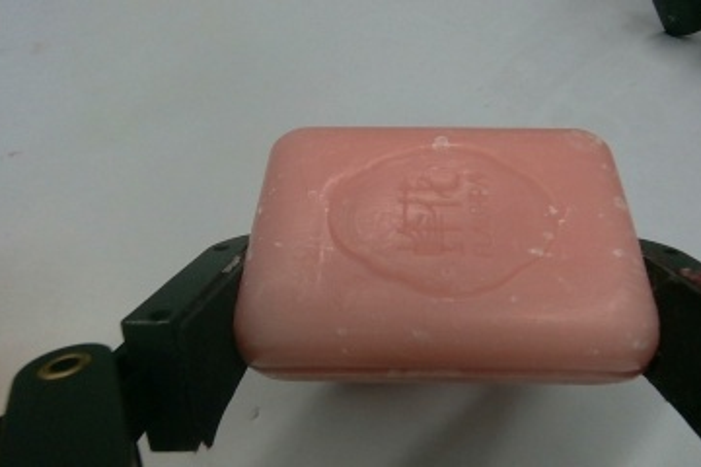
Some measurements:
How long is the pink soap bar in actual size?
It's about 70 mm long.

